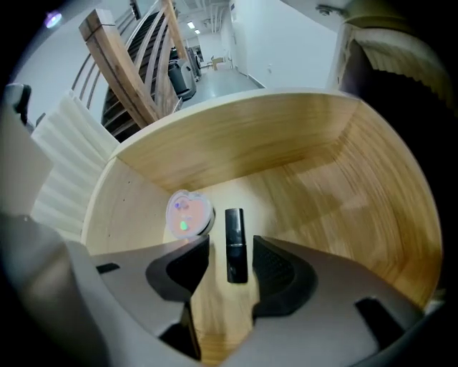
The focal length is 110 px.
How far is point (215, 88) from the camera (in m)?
1.74
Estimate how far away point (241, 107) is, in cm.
6.6
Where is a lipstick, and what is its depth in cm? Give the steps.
Pixel: (235, 244)
Endpoints: (226, 246), (246, 245)
Span in the image = √((246 - 226)² + (246 - 245)²) = 20 px
Physical span ≈ 1.9 cm
Depth = focal length × physical span / span in the image = 110 × 1.9 / 20 = 10.4 cm
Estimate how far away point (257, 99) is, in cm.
6.3
